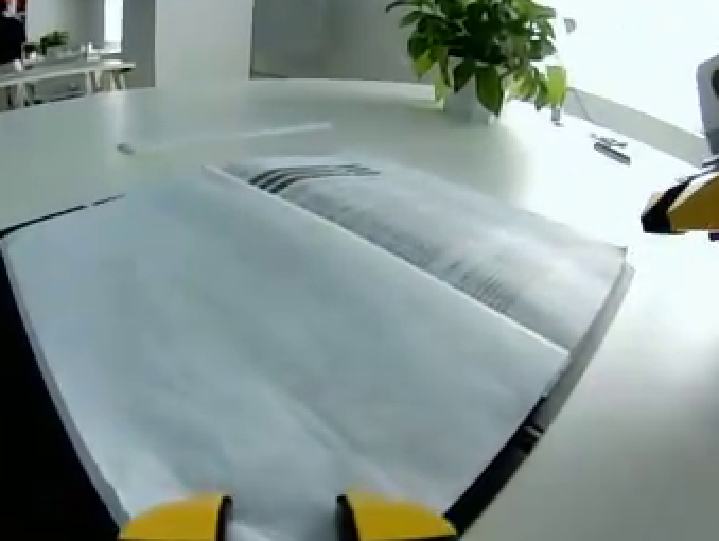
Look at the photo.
depth from camera for the spot at pixel (x=217, y=77)
Roughly is fine. ~272 cm
distance the spot at pixel (x=217, y=77) and the spot at pixel (x=363, y=253)
Roughly is fine. ~294 cm
So how far away from us is the spot at pixel (x=39, y=323) in this picture? Roughly is fine. ~17 cm
The spot at pixel (x=230, y=39) is less than 660 cm from camera, true? (yes/no) yes
which is deeper the spot at pixel (x=268, y=30) or the spot at pixel (x=363, y=253) the spot at pixel (x=268, y=30)
Say which is nearer to the lens: the spot at pixel (x=329, y=83) or the spot at pixel (x=616, y=259). the spot at pixel (x=616, y=259)
